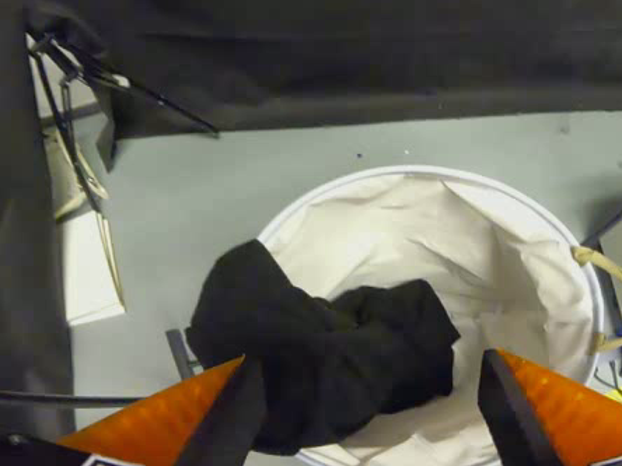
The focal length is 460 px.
I want to know how far point x=72, y=60 is from the camera. Answer in a sentence.
Answer: That's 821 mm.
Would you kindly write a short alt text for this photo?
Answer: A black cloth lies between orange gripper fingers over a round, white fabric-lined container.
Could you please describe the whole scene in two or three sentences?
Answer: A gripper with orange and black fingers is seen from above, with a bunched-up black cloth below it. The cloth lies partly over a round container with a white fabric lining, which rests on a grey surface. Dark material hangs along the top and left, and there are some cords and a white object at the left side.
what is distance of point x=357, y=38 to the camera
Answer in a sentence.
Answer: It's roughly 854 mm from the lens.
Report the point-to-point distance between point x=608, y=198 and the grey floor at x=202, y=186. Tell me briefly.
Answer: Just about 1137 mm.
Is the grey floor at x=202, y=186 set back farther from the camera than point x=37, y=6? (yes/no)
Answer: Yes
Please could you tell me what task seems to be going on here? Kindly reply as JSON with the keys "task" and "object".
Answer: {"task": "moving a cloth item into or out of a fabric-lined container", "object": "black cloth"}
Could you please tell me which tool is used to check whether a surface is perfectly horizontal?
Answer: A spirit level
